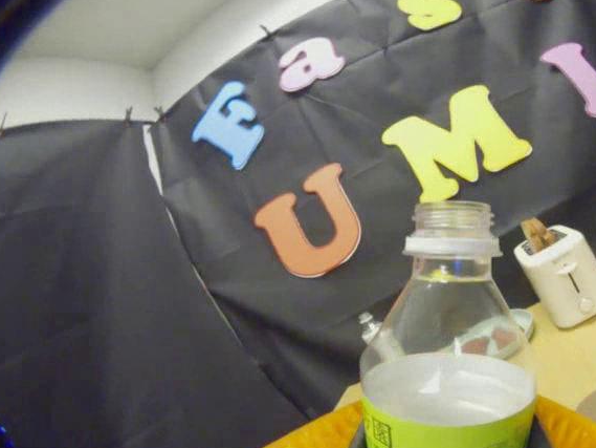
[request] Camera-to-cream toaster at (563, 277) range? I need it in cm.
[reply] 44.2 cm
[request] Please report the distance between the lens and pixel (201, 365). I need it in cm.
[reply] 89.5 cm
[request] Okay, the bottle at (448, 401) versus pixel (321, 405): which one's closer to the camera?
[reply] the bottle at (448, 401)
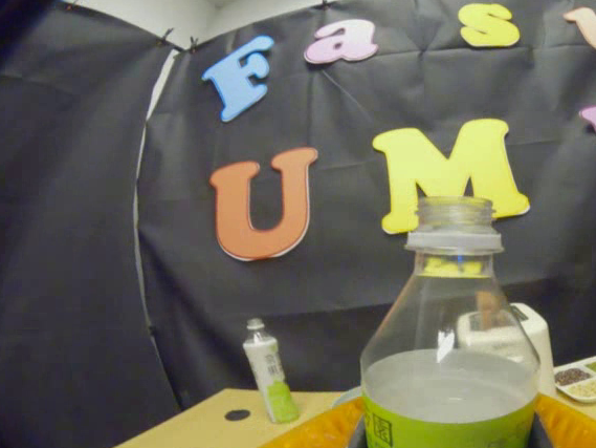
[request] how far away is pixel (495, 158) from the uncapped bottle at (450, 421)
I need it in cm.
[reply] 78.0 cm
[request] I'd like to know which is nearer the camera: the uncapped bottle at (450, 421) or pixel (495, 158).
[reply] the uncapped bottle at (450, 421)
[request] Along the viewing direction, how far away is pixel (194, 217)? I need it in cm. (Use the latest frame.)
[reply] 97.3 cm
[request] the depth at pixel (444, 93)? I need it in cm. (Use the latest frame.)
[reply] 78.2 cm
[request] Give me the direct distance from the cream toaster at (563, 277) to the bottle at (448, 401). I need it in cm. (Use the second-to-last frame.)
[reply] 55.2 cm
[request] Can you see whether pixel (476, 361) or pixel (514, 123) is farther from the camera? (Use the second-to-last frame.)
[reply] pixel (514, 123)
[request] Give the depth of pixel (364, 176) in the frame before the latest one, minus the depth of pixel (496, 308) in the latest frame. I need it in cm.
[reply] 87.9 cm
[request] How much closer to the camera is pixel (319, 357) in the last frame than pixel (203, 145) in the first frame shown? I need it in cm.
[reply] 49.5 cm
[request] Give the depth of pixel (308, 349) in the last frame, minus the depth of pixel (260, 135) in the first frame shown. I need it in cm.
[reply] -36.2 cm
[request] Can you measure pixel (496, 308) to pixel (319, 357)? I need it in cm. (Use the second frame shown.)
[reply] 75.2 cm
